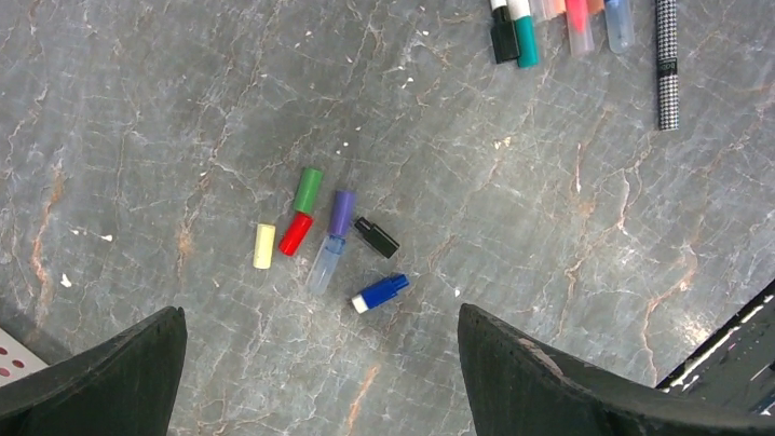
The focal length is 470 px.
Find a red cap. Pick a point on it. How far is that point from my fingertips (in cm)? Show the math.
Where the fingertips would meet: at (319, 314), depth ≈ 14.9 cm
Red cap: at (300, 225), depth ≈ 32.3 cm
Ahead = object depth - fingertip depth = 32.3 - 14.9 = 17.4 cm
Right of the fingertips ≈ -1.5 cm
Down from the fingertips ≈ -4.0 cm
Straight-line distance = √(ahead² + right² + down²) = √(17.4² + (-1.5)² + (-4.0)²) = 17.9 cm
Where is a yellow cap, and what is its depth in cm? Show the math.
Location: (266, 230)
Edges: (261, 267), (266, 224)
Size in pixels = √((266 - 261)² + (267 - 224)²) = 43 px
True size ≈ 3.0 cm
Depth = focal length × true size / size in pixels = 470 × 3.0 / 43 = 32.8 cm
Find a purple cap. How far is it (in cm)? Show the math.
Location: (345, 198)
Edges: (337, 236), (346, 191)
Size in pixels = √((346 - 337)² + (236 - 191)²) = 46 px
True size ≈ 3.1 cm
Depth = focal length × true size / size in pixels = 470 × 3.1 / 46 = 31.7 cm
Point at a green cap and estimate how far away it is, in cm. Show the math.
Location: (310, 181)
Edges: (301, 211), (314, 168)
Size in pixels = √((314 - 301)² + (211 - 168)²) = 45 px
True size ≈ 3.1 cm
Depth = focal length × true size / size in pixels = 470 × 3.1 / 45 = 32.4 cm
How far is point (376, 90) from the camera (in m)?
0.32
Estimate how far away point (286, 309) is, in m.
0.34
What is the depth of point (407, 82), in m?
0.32
